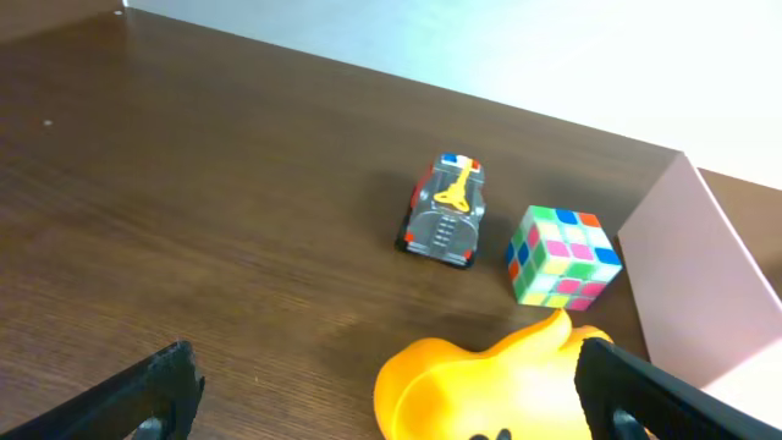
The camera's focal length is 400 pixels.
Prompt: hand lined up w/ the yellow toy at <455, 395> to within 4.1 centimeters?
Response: no

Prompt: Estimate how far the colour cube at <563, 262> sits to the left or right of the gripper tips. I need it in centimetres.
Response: 12.0 right

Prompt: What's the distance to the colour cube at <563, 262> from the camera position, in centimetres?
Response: 27.6

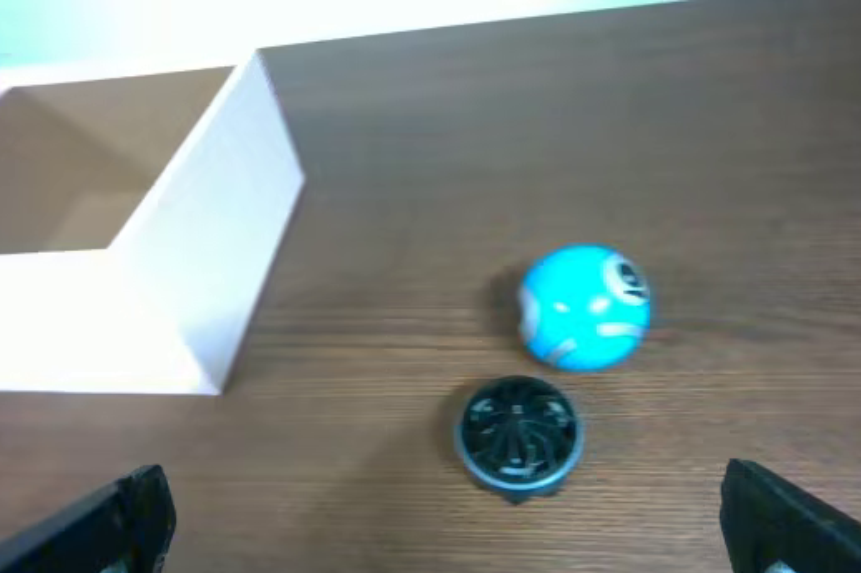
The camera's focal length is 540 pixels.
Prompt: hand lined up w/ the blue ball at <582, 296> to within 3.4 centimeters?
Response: no

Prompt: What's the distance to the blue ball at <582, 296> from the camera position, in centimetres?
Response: 23.2

